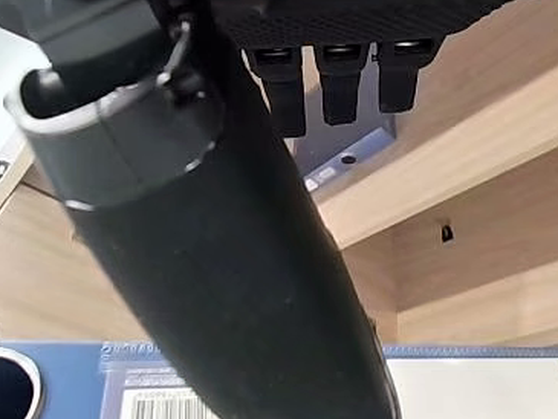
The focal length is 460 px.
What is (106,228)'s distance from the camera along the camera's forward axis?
63mm

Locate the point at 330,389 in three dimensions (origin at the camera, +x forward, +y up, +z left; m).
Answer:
(0.092, -0.034, -0.010)

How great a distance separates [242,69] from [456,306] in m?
0.74

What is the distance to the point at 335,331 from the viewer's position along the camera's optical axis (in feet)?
0.28

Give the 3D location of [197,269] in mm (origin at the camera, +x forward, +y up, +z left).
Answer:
(69, -9, 12)

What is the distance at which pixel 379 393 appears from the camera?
3.96 inches

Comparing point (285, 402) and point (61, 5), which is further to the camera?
point (285, 402)

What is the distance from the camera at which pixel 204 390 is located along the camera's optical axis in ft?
0.29

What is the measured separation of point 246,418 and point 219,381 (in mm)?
12

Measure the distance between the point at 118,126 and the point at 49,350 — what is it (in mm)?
127

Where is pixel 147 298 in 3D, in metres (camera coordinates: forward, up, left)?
(0.072, -0.013, 0.020)

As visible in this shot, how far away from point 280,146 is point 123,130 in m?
0.03

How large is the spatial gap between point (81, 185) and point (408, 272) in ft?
2.69

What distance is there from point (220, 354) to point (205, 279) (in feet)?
0.06

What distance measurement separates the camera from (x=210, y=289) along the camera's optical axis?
0.236 feet

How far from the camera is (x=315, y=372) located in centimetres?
8.8

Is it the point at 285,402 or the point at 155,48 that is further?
the point at 285,402

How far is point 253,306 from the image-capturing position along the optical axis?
0.08 m

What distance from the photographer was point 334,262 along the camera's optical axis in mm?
85

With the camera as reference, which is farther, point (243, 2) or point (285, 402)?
point (285, 402)

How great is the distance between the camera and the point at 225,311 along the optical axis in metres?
0.07
